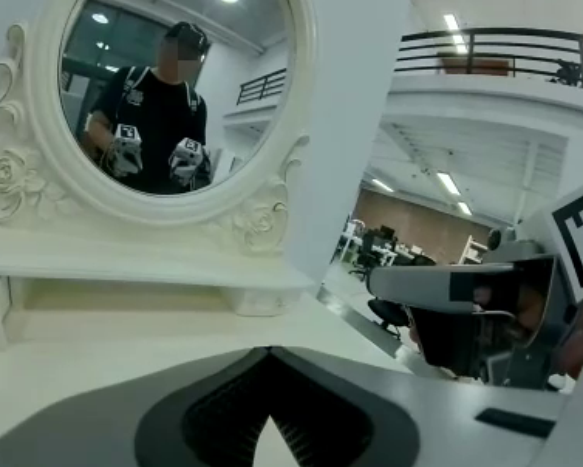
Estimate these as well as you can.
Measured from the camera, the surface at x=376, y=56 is 66.6 cm away.
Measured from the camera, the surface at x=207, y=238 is 48.1 cm away.
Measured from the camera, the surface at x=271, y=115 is 50.5 cm away.
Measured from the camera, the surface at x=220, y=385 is 6.8 cm away.
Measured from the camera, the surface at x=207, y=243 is 48.4 cm away.
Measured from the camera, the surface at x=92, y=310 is 29.2 cm away.
